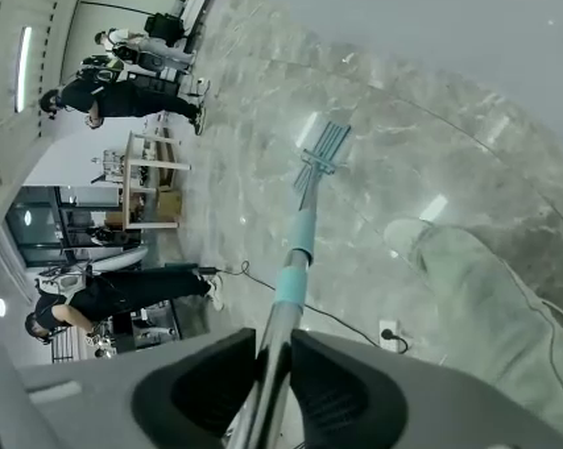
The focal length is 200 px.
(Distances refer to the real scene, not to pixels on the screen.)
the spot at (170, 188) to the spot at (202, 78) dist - 1.6 m
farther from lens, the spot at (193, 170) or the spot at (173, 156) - The spot at (173, 156)
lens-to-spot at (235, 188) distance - 1.4 m
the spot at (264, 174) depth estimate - 1.1 m
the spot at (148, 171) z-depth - 3.7 m
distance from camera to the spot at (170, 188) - 2.6 m
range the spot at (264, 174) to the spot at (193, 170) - 1.4 m
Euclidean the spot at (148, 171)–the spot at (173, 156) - 1.3 m
